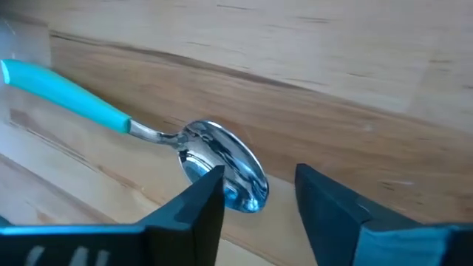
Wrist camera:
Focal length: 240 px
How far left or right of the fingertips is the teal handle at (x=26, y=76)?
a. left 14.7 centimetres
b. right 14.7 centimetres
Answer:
a
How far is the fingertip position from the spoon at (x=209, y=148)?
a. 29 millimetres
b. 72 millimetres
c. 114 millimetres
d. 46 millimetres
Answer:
a
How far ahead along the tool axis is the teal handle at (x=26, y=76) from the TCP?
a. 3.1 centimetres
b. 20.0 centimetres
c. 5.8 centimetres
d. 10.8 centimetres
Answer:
c
